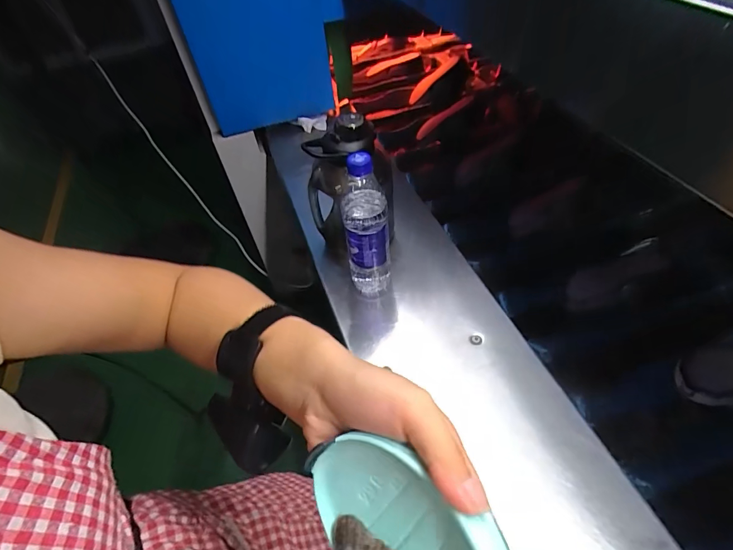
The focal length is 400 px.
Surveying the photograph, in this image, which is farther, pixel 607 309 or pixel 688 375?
pixel 607 309

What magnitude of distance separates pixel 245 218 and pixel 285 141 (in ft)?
1.23

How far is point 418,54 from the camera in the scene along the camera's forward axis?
1331 millimetres

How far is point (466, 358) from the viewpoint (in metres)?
0.56

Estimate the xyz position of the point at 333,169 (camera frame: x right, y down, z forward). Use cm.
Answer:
(-5.5, -17.4, 66.0)

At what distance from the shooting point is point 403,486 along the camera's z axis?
201 mm

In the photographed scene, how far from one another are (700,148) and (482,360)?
59.6 centimetres

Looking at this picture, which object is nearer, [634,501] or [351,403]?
[351,403]

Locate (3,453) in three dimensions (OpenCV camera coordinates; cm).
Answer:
(-17.0, 8.3, 18.8)

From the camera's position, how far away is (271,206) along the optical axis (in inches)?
51.39

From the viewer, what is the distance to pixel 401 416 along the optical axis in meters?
0.19

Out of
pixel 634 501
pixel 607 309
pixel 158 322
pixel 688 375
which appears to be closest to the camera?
pixel 158 322

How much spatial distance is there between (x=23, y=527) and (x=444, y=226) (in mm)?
700

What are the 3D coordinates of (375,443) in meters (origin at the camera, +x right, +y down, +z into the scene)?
(0.005, 0.084, 0.200)

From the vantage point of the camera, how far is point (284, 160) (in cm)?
99.4

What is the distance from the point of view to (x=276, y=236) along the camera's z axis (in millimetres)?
1390

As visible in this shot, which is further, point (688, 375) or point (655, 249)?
point (655, 249)

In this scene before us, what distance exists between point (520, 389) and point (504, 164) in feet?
1.70

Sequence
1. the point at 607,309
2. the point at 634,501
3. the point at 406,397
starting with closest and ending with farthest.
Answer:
the point at 406,397
the point at 634,501
the point at 607,309

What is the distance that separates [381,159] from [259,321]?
464mm

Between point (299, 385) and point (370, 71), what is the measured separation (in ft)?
4.15

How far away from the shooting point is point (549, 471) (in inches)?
17.81

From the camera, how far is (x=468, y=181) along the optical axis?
0.90 m
